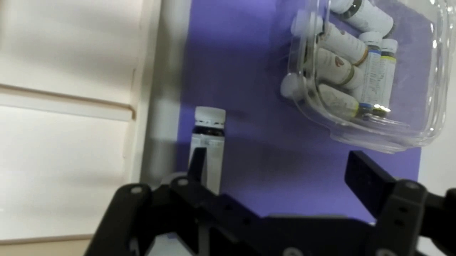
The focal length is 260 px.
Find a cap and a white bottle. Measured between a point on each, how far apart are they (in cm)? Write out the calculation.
Cap: at (209, 116), depth ≈ 18.5 cm
White bottle: at (337, 41), depth ≈ 22.9 cm
Gap in the image plane ≈ 12.8 cm
Depth gap = 22.9 − 18.5 = 4.4 cm
Distance = √(gap in the image plane² + depth gap²) = √(12.8² + 4.4²) = 13.5 cm
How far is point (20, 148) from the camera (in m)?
0.150
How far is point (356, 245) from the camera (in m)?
0.083
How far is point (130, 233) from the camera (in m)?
0.085
